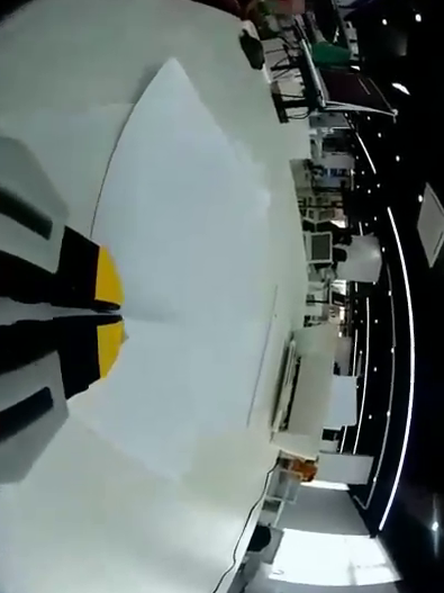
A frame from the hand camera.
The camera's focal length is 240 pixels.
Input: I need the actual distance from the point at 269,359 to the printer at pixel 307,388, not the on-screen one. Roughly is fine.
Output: They're about 28 cm apart.
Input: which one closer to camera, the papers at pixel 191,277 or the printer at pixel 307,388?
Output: Going with the papers.
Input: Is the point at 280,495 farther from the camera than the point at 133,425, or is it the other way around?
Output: Looks like the point at 280,495.
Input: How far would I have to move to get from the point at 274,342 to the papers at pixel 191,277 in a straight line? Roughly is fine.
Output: roughly 36 cm
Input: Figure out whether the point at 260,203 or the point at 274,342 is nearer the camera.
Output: The closer one is the point at 260,203.
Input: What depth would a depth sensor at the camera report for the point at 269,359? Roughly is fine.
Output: Approximately 48 cm.
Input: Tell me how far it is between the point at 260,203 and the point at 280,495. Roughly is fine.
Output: Roughly 322 cm in a straight line.
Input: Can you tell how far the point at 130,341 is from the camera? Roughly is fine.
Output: That's 14 cm.
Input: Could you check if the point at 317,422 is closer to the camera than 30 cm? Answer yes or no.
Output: no
